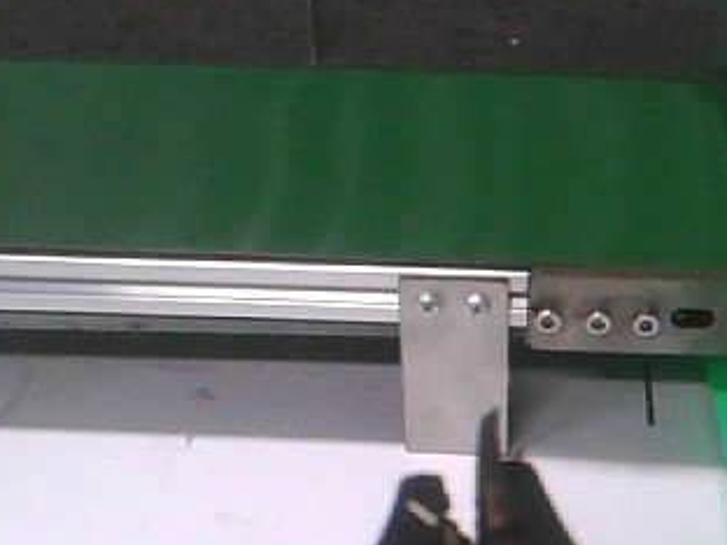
Question: Which is the far one, pixel <399, 327> or pixel <457, 59>?
A) pixel <399, 327> B) pixel <457, 59>
Answer: B

Question: Is pixel <222, 31> nearer to the camera than pixel <152, 425>, or the other way round?
A) pixel <222, 31> B) pixel <152, 425>
Answer: B

Question: What's the distance to pixel <110, 413> from the camera position?
A) 405 mm B) 274 mm
Answer: A

Question: Using depth, how far is pixel <152, 425> from pixel <620, 61>?
A) 160 mm B) 259 mm C) 99 mm
Answer: B

Question: From this vantage point, how far off is pixel <620, 61>?
A) 246 mm B) 503 mm
Answer: B

